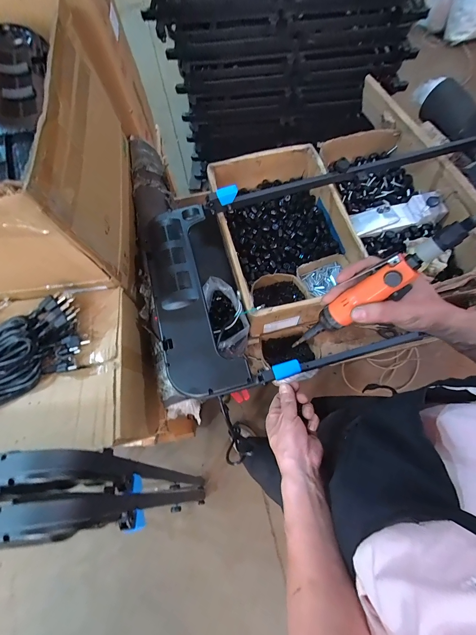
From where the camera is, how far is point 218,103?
1533mm

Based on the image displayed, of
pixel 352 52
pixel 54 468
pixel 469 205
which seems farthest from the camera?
pixel 352 52

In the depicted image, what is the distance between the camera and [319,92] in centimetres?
145.7

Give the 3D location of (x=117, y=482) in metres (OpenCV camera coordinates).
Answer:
(-0.228, 0.312, 0.525)

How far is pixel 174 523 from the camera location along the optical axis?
1.315 metres

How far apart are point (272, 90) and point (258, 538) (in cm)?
223.4

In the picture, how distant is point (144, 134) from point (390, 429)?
116.8cm

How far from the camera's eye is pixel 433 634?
183 millimetres

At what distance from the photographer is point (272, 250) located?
0.884 metres

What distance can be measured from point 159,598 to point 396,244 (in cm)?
167.6

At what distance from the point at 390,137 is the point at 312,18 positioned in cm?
75.9

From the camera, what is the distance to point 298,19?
47.20 inches

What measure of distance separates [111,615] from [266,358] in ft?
4.358

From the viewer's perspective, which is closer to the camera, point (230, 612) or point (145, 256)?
point (145, 256)

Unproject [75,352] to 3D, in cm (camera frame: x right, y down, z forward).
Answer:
(-35.4, 7.7, 60.4)

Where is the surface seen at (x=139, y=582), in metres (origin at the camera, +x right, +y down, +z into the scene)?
(-0.419, 1.131, 1.182)

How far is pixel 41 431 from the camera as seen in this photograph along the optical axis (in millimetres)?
554

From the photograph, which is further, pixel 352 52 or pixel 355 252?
pixel 352 52

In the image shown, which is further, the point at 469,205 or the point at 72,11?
the point at 469,205

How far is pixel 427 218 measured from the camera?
0.837 metres

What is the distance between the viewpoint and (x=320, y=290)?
0.832 m

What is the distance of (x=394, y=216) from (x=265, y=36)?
1066mm

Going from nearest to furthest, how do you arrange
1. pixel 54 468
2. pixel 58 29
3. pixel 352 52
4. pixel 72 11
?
pixel 54 468 < pixel 58 29 < pixel 72 11 < pixel 352 52
